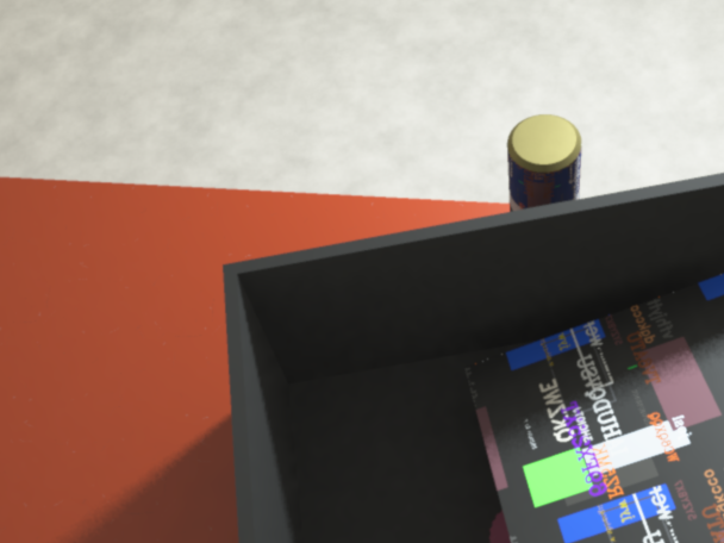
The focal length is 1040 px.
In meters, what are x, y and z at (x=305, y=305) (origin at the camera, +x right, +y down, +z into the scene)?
(-0.039, 0.024, 0.725)

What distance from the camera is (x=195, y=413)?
82.3 cm

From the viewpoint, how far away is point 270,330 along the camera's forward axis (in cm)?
74.8

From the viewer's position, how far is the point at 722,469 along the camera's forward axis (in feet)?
2.042

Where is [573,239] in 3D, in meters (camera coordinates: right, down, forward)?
(0.141, -0.021, 0.697)

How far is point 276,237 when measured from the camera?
2.957 feet

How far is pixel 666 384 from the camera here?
2.216 ft

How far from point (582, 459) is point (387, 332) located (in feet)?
0.586

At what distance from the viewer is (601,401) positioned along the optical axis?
685 millimetres

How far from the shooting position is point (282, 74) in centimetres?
187.4

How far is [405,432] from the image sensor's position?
78.6cm

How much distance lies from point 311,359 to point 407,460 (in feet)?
0.343

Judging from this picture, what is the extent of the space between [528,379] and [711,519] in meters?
0.160

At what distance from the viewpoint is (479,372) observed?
74.0 centimetres

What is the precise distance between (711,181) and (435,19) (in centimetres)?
129.1

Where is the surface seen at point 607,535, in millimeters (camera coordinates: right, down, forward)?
(146, 156, 623)
